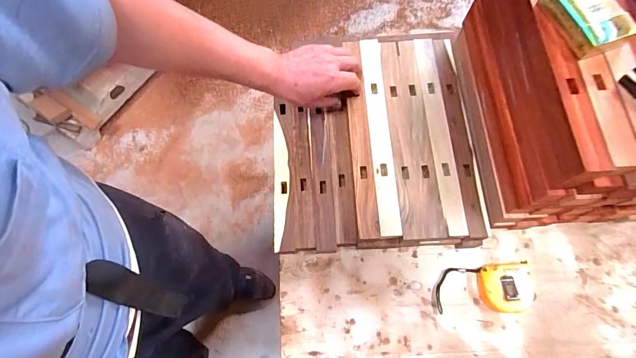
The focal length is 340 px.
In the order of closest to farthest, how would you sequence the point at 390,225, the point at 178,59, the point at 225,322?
the point at 178,59
the point at 390,225
the point at 225,322

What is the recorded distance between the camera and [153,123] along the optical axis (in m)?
1.420

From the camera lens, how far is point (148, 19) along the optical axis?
0.351 m

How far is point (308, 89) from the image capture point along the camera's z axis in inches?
18.42

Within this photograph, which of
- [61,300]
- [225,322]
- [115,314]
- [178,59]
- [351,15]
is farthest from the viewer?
[351,15]

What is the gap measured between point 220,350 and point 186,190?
0.581m

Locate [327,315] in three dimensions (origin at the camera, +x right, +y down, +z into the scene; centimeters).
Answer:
(1.4, 19.5, 48.7)

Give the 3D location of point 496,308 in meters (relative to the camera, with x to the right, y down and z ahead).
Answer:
(0.245, 0.178, 0.469)

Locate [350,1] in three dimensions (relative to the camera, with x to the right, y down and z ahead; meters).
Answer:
(0.151, -0.828, 1.594)

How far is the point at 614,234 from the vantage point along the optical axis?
51.4 cm

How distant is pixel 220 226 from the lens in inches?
49.62

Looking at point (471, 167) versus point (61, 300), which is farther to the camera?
point (471, 167)

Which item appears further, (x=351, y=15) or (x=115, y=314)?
(x=351, y=15)

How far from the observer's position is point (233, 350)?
112.7cm

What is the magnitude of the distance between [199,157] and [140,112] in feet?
1.143

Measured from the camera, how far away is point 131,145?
54.46 inches

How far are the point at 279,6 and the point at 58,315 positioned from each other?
1.649m

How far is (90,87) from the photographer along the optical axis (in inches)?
50.35

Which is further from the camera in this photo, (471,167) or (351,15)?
(351,15)

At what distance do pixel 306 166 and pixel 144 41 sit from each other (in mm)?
269

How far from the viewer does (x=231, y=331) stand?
113.8cm

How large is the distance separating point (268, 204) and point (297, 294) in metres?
0.819

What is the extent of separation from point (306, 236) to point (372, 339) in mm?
170
